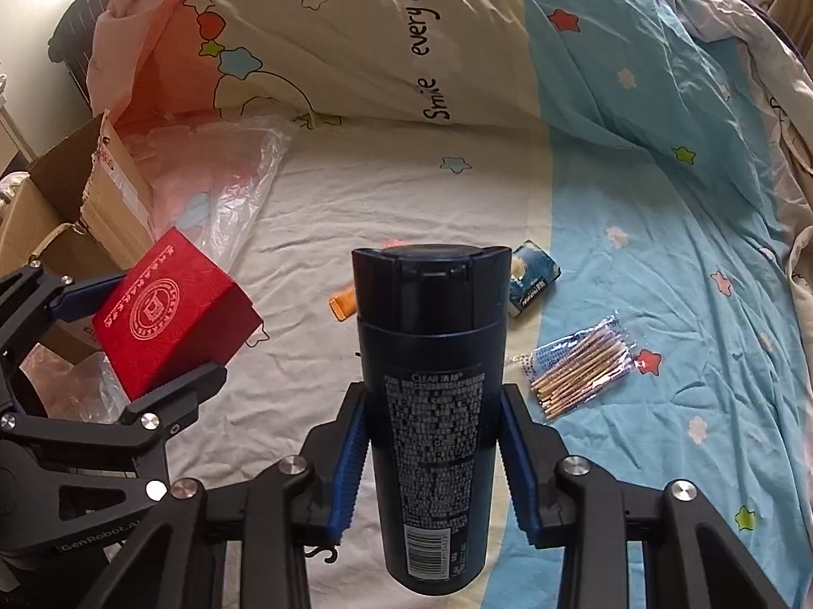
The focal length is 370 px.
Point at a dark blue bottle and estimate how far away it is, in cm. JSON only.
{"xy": [429, 302], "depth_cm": 8.6}
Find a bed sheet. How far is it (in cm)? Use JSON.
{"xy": [575, 102], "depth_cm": 36.2}
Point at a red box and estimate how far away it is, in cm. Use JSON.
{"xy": [176, 313], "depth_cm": 12.6}
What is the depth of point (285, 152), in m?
0.43
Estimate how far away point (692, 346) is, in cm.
30.6
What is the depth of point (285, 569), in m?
0.05
